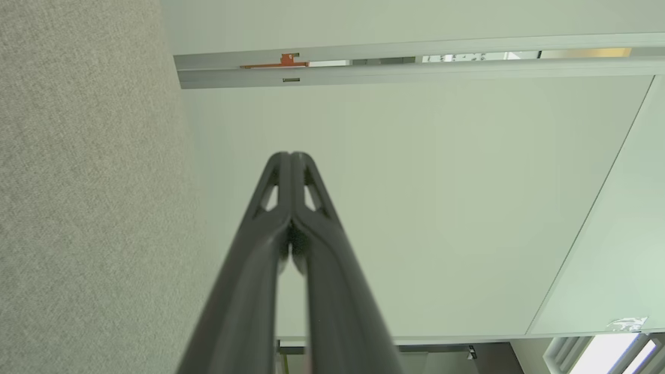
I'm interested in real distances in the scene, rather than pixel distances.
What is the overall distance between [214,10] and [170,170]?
42.9cm

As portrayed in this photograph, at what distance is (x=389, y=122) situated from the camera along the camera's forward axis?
822 mm

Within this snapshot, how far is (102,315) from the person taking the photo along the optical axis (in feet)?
0.790

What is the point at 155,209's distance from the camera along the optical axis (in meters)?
0.323

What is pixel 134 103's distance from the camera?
0.911 feet

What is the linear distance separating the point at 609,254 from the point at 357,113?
84.9 cm

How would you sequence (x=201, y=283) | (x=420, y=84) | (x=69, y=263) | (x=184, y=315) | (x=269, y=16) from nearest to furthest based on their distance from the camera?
(x=69, y=263), (x=184, y=315), (x=201, y=283), (x=269, y=16), (x=420, y=84)

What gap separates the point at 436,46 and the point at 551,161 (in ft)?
1.360

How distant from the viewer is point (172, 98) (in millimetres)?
366

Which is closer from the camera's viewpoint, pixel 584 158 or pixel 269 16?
pixel 269 16

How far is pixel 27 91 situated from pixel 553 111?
92.4 cm

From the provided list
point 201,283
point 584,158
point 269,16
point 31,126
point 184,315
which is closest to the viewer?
point 31,126

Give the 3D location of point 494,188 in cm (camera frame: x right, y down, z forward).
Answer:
(39.5, -0.2, 95.3)

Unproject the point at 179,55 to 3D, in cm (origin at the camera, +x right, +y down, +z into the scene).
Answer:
(-30.7, -26.9, 68.6)

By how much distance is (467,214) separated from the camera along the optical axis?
3.290 feet

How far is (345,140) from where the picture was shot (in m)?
0.844

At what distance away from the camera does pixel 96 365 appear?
23.6cm

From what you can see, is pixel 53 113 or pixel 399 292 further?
pixel 399 292

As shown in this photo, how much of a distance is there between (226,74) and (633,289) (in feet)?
4.334

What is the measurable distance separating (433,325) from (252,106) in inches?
37.81

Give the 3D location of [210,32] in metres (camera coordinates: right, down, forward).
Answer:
(-0.237, -0.304, 0.664)

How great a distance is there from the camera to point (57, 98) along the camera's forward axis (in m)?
0.187

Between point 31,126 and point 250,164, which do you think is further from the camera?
point 250,164
